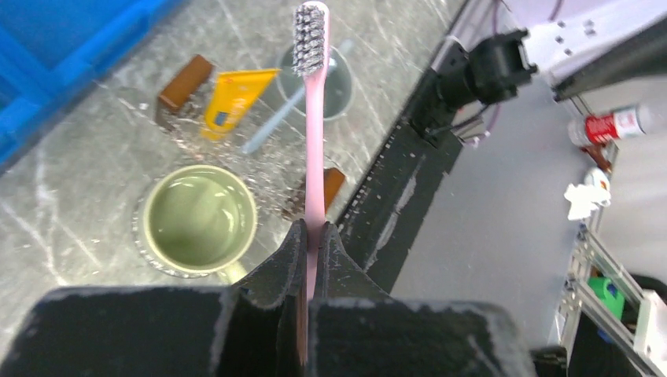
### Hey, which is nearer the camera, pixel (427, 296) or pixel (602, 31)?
pixel (602, 31)

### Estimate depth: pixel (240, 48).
41 centimeters

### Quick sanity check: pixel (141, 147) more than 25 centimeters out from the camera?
yes

